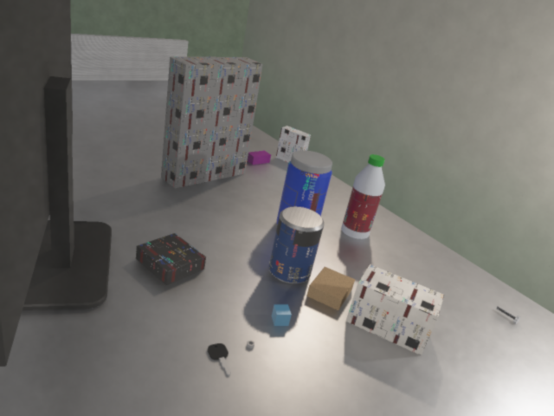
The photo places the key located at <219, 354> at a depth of 628 millimetres.
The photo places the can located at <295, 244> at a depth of 759 millimetres.
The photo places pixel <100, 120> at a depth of 1280 millimetres.
